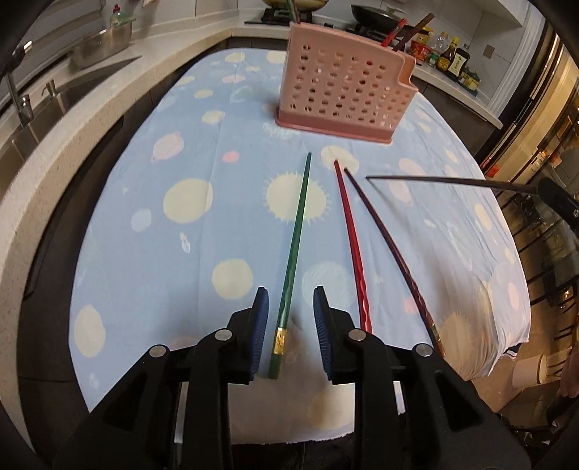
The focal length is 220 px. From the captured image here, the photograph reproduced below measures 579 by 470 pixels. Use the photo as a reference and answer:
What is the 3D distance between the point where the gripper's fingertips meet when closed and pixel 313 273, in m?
0.06

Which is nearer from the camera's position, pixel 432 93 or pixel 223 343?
pixel 223 343

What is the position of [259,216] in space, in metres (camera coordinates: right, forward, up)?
(-0.029, 0.204, 0.017)

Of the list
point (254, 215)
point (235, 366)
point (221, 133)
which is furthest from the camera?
point (221, 133)

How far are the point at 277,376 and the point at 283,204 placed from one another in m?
0.15

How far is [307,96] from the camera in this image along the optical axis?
0.24 metres

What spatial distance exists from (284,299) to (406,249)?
140mm

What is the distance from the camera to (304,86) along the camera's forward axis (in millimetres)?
227

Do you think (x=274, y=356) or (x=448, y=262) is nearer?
(x=274, y=356)

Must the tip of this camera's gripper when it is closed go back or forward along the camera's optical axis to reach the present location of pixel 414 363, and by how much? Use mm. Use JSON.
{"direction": "back", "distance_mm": 70}

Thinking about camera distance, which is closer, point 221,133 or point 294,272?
point 294,272

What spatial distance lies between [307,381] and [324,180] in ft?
0.65

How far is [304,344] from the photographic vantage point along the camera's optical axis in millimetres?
155

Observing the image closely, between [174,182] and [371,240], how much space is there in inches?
8.29

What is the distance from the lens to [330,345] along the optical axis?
0.08m

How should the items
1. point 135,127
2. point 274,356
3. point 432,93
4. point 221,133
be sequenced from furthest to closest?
point 432,93 → point 135,127 → point 221,133 → point 274,356

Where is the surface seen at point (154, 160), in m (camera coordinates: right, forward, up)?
(-0.161, 0.218, 0.088)

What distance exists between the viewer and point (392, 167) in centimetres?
27.6

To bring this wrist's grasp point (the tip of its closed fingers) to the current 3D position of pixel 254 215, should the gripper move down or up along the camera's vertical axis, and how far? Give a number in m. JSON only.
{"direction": "up", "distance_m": 0.052}

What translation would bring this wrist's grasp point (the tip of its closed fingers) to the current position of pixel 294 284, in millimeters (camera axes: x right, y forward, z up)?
(3, 47, -6)

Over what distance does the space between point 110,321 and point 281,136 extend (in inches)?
10.99

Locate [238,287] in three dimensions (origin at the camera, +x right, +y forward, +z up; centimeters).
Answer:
(-4.1, 16.9, -4.2)

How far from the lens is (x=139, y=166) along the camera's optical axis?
0.693 ft

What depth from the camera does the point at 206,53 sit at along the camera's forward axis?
0.44m

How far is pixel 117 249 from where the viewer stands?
6.41 inches

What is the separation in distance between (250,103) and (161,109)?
0.14 meters

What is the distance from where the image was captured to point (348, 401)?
0.13 metres
